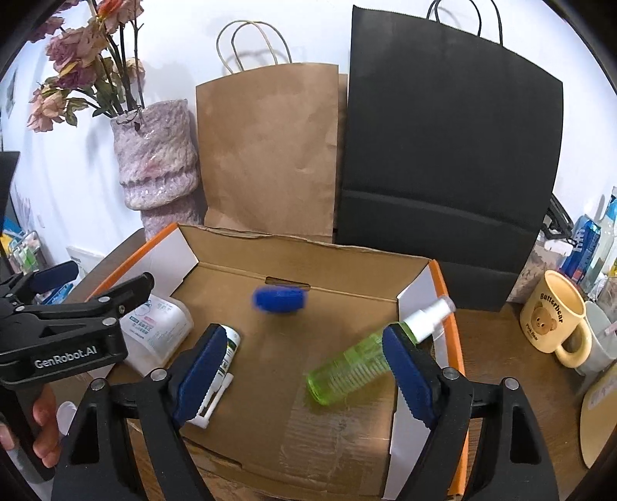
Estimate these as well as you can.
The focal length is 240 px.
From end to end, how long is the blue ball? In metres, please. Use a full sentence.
The span of the blue ball along its longest direction is 0.054 metres.
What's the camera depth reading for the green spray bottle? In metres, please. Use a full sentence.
In this image, the depth of the green spray bottle is roughly 0.165 metres.
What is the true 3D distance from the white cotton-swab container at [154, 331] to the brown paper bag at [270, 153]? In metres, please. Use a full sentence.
The white cotton-swab container and the brown paper bag at [270, 153] are 0.227 metres apart.
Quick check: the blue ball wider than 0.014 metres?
yes
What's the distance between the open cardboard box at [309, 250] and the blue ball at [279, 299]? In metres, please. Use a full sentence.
The real-world distance between the open cardboard box and the blue ball is approximately 0.062 metres.
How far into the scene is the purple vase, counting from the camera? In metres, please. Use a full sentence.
The purple vase sits 0.245 metres from the camera.
